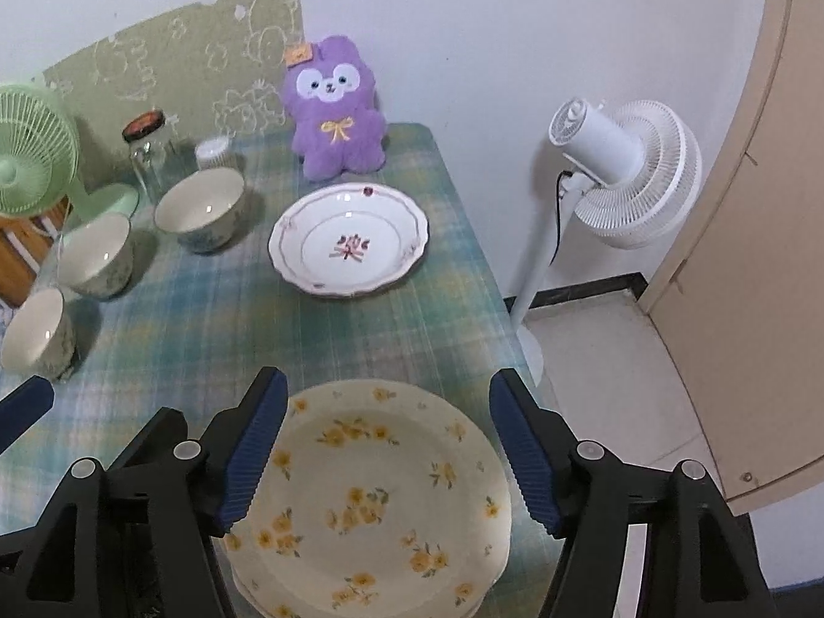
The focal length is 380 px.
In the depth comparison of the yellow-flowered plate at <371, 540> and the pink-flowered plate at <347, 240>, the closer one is the yellow-flowered plate.
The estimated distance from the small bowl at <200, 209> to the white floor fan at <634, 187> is 663 millimeters.
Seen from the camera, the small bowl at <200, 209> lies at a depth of 453 millimeters.
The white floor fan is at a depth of 520 millimeters.
